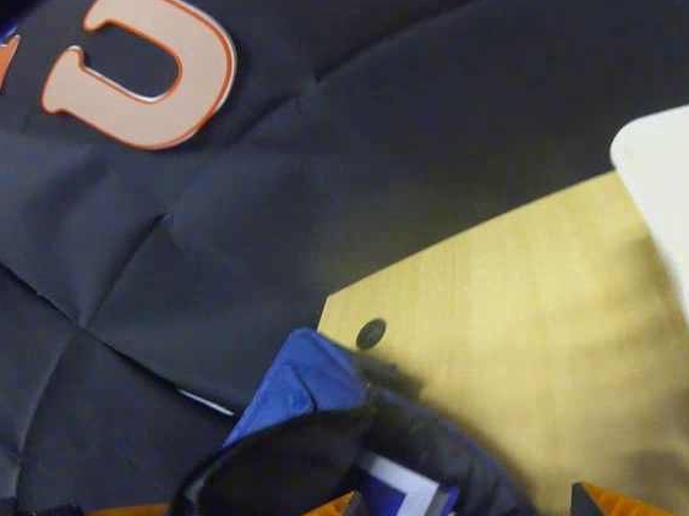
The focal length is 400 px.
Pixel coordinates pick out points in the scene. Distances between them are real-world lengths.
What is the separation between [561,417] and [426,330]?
0.221 m

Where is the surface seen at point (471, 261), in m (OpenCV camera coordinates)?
(0.163, 0.002, 0.491)

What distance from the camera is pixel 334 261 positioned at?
25.47 inches

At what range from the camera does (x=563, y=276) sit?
359mm

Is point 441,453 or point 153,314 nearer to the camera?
point 441,453

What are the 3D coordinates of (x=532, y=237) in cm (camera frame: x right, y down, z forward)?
(22.3, -3.4, 43.6)

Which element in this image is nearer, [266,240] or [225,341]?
[266,240]

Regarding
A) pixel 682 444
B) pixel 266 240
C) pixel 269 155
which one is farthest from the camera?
pixel 266 240

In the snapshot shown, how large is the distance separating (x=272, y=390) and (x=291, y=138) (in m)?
0.333

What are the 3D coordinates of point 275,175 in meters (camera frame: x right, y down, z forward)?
(-0.097, -0.128, 0.524)

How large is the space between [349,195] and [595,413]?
0.418 meters

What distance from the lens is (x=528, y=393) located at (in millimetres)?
297

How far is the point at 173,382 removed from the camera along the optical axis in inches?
29.78

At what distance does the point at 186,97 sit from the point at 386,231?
14.19 inches

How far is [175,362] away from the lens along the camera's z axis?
2.442ft

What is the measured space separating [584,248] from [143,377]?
782 mm

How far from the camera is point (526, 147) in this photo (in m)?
0.420

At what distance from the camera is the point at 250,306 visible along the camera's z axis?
72.4cm

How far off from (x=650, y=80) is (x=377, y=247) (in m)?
0.466

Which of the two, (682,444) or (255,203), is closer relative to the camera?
(682,444)

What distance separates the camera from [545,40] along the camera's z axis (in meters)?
0.303

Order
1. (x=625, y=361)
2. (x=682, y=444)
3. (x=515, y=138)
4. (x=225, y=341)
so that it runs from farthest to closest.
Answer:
1. (x=225, y=341)
2. (x=515, y=138)
3. (x=625, y=361)
4. (x=682, y=444)

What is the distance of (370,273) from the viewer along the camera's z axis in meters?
0.661
